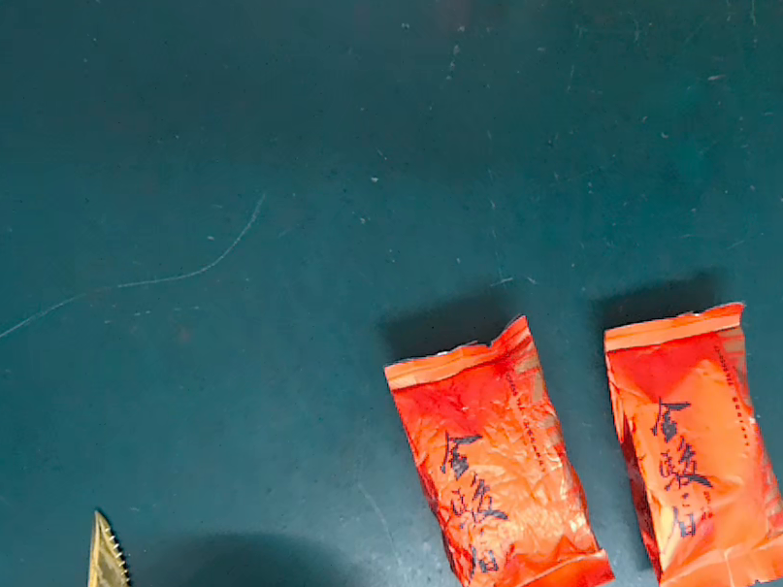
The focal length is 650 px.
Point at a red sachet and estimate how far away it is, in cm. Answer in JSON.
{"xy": [474, 407], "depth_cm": 22.6}
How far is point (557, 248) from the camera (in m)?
0.255
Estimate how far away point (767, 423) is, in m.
0.266
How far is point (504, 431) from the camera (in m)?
0.225
